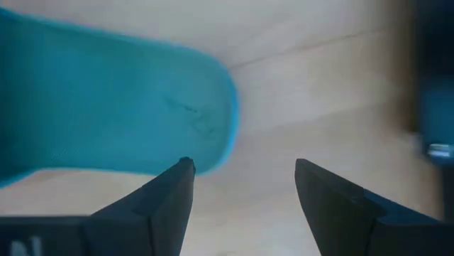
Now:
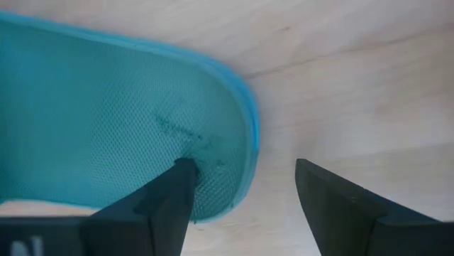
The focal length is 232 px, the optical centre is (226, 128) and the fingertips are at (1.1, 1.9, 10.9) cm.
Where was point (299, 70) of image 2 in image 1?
[262, 63]
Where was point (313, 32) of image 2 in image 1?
[272, 37]
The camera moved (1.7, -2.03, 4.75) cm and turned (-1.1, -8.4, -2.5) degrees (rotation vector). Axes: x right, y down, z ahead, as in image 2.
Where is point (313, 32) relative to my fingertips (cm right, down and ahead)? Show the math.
In image 1: (272, 37)
Lens distortion: small
With the camera's turn undone = (272, 37) rotated by (1.1, 8.4, 2.5) degrees = (314, 31)
Disparity in x = 314 - 313 = 1 px, too small to triangulate
Estimated depth ≈ 9.7 cm
Right of the camera = (x - centre x) · depth / focal length = (313 - 226) · 9.7 / 232 = 3.6 cm
Down from the camera = (y - centre y) · depth / focal length = (32 - 128) · 9.7 / 232 = -4.0 cm
From the fingertips = (right, down, depth) - fingertips = (3.6, -4.0, 9.7) - (1.1, 1.9, 10.9) = (2.5, -5.9, -1.2) cm
Would the fingertips close on that exact spot? no
